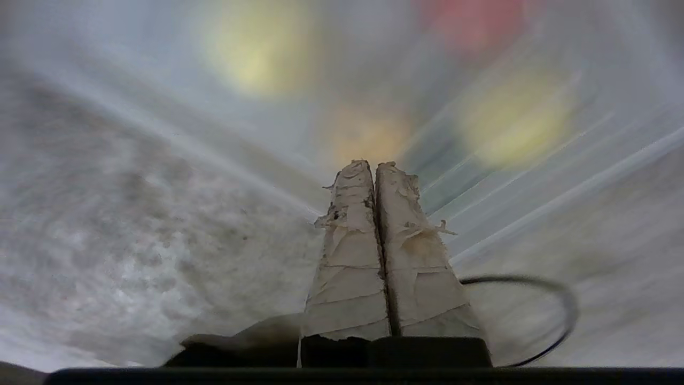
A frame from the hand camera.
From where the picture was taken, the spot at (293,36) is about 221 millimeters away.
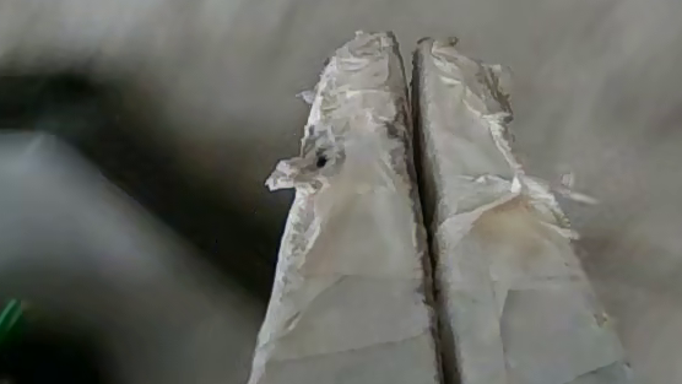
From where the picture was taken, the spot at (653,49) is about 537 millimeters away.
